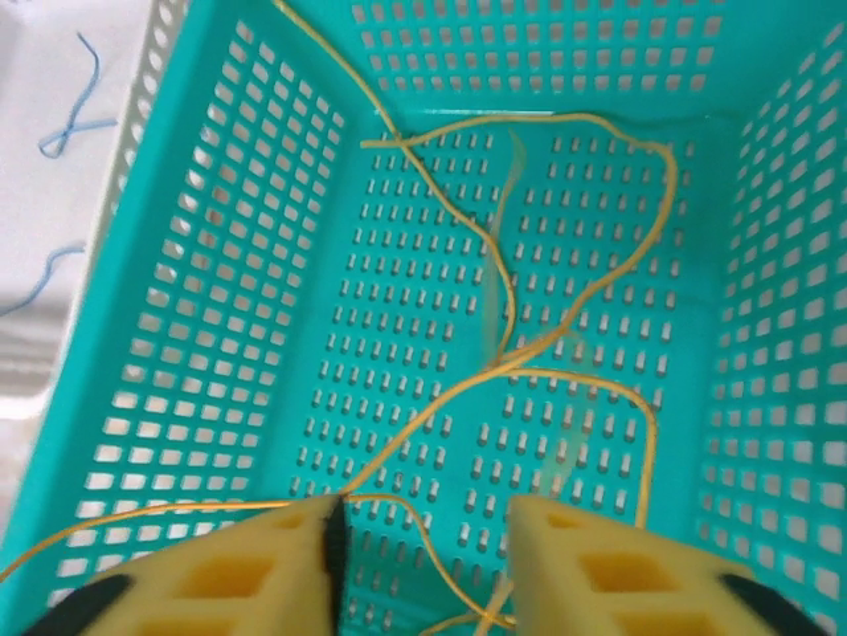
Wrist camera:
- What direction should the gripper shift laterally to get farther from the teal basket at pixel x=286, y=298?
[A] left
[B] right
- [B]
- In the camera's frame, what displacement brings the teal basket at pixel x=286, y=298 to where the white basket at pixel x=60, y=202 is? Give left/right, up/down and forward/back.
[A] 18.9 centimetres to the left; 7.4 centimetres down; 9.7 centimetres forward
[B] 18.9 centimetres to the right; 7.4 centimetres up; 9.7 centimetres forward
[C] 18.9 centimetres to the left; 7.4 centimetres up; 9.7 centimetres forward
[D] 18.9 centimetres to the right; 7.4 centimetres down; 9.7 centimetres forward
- [C]
